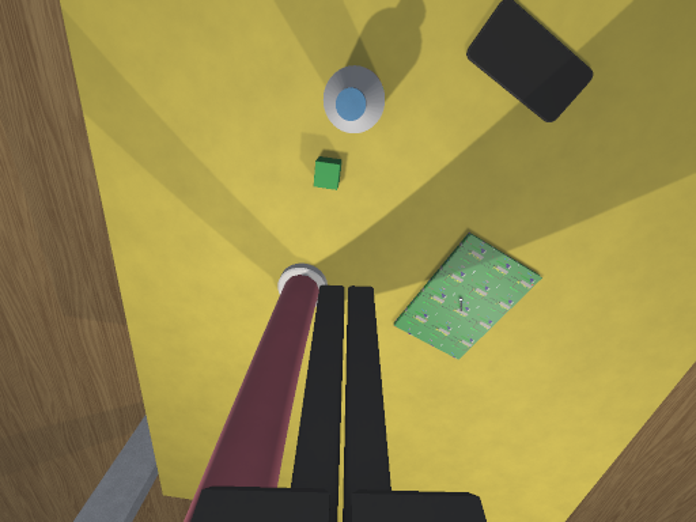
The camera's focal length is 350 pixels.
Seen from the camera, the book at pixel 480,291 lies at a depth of 63.1 centimeters.
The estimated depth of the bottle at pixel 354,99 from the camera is 34.4 centimeters.
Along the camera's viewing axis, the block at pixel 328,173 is 52.5 centimeters out.
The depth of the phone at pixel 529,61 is 46.4 centimeters.
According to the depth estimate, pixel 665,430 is 201.7 centimeters from the camera.
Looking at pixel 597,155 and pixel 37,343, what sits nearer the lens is pixel 597,155.
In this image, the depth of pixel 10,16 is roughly 128.4 centimeters.
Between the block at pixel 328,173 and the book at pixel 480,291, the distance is 34.1 centimeters.
